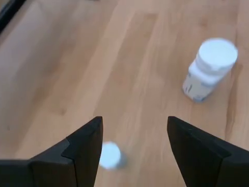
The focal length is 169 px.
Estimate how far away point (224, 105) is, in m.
0.24
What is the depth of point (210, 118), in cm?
23.2
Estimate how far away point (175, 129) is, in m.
0.09
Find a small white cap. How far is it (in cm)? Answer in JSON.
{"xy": [109, 155], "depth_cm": 17.8}
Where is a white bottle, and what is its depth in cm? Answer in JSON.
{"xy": [209, 67], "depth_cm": 18.3}
